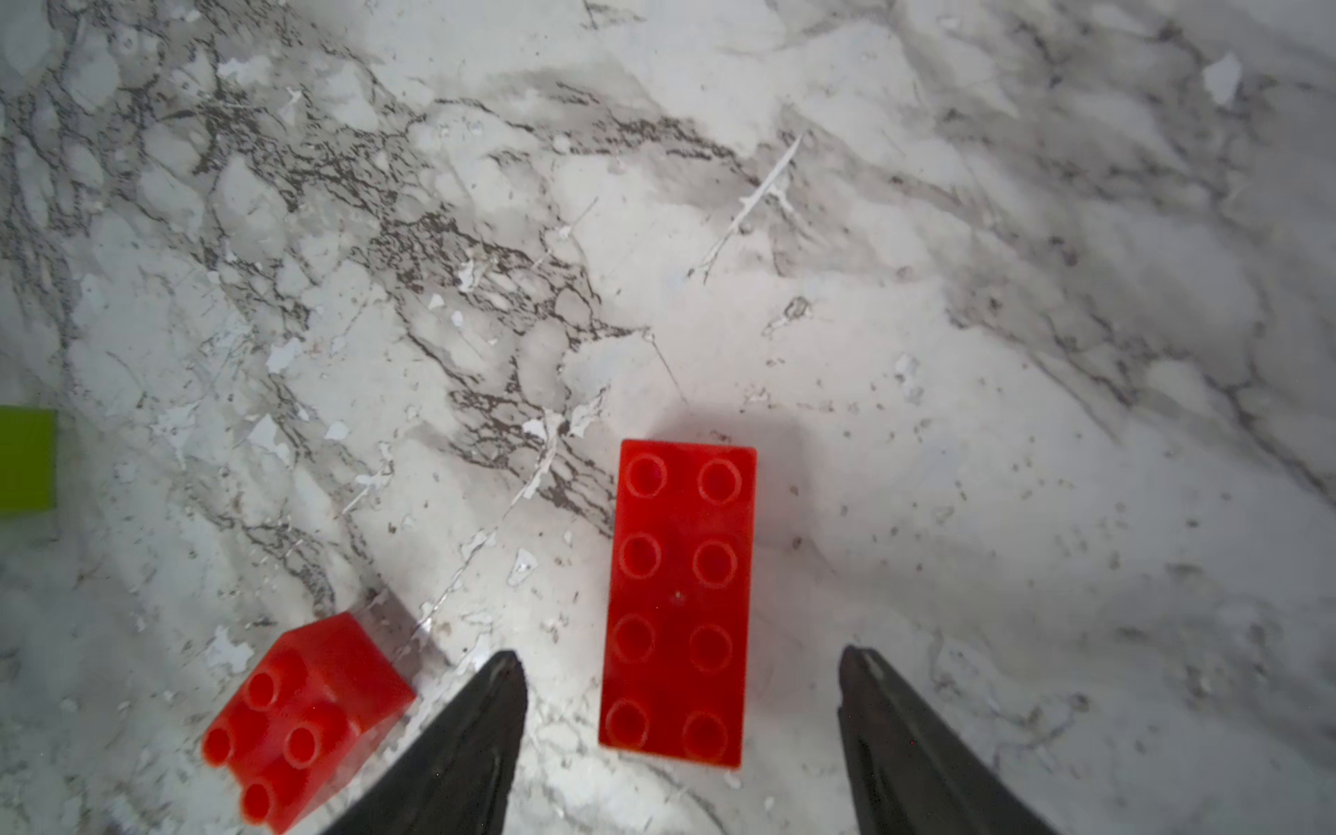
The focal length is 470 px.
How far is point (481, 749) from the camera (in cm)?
8.3
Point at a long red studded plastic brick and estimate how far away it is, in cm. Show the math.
Position in the image: (679, 598)
Opposite edges: (609, 598), (748, 608)
Size in pixels = √((748 − 609)² + (608 − 598)²) = 139 px
True size ≈ 3.1 cm
Depth = focal length × true size ÷ size in pixels = 470 × 3.1 ÷ 139 = 10.5 cm
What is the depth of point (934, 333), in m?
0.120
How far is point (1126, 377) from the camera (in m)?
0.113
